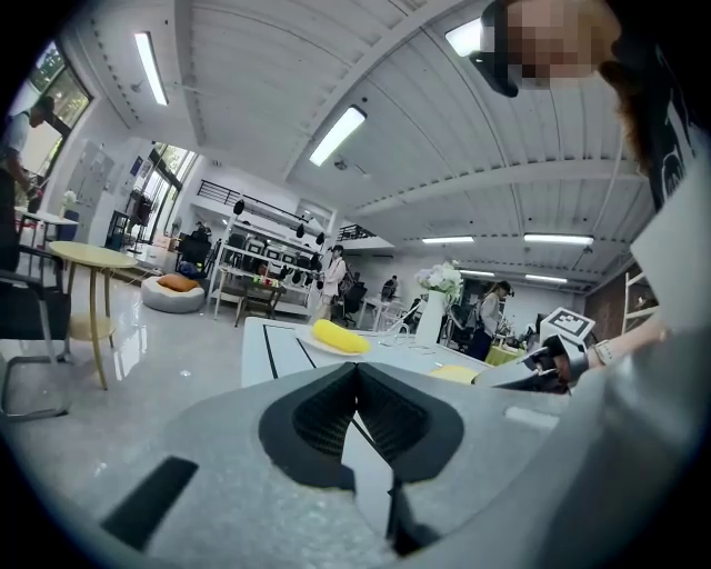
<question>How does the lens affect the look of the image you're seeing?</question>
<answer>It gives a strongly curved, fisheye view with dark corners.</answer>
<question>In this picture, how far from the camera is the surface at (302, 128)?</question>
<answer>Approx. 1.83 m.</answer>
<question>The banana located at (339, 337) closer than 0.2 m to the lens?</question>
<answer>No.</answer>
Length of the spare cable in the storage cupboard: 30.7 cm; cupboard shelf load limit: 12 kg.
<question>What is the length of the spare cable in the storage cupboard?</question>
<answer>The spare cable is 30.7 cm long.</answer>
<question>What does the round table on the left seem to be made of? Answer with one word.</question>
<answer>Wood</answer>
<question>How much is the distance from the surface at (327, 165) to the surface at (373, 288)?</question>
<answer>Approx. 3.53 m.</answer>
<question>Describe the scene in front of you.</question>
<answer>You are in a large, bright indoor space with a white ribbed ceiling, strip lights and a shiny floor. A white table ahead holds a yellow object on a plate and a white vase of pale flowers. Several people, shelves and a round wooden table are visible in the background.</answer>
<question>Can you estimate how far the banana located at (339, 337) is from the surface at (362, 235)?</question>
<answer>Approx. 5.07 m.</answer>
